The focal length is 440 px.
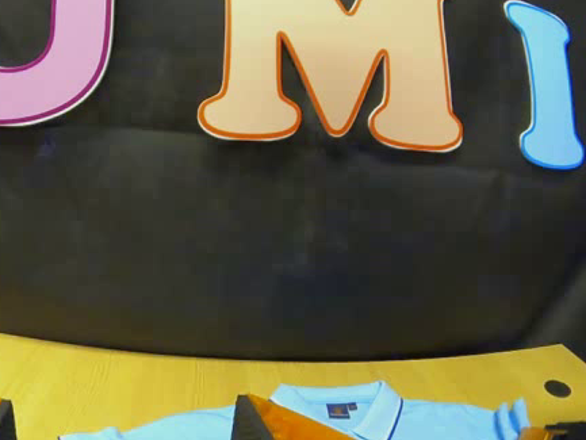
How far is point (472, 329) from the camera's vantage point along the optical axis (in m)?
0.620

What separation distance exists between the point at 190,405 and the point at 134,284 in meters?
0.172

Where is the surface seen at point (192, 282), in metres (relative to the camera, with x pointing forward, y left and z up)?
(0.489, 0.114, -0.083)

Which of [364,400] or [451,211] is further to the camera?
[451,211]

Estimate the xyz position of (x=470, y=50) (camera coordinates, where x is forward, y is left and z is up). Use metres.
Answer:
(0.516, -0.264, 0.247)

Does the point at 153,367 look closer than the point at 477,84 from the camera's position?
Yes

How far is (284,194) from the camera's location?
485 mm

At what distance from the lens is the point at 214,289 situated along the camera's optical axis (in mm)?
498

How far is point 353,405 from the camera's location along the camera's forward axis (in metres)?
0.449

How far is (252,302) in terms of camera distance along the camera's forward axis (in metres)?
0.516

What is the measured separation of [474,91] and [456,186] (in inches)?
5.62

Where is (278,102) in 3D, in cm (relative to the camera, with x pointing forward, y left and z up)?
(45.2, 1.0, 14.2)

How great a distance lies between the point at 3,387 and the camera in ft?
1.162

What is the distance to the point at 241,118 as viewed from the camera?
1.454 ft

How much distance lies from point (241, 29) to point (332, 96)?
0.128 m

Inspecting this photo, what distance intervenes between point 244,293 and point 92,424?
9.57 inches

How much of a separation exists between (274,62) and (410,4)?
0.222 metres

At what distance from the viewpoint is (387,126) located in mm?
496

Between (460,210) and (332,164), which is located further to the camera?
(460,210)

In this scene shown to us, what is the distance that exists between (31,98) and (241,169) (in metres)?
0.244

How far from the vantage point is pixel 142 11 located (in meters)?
0.398
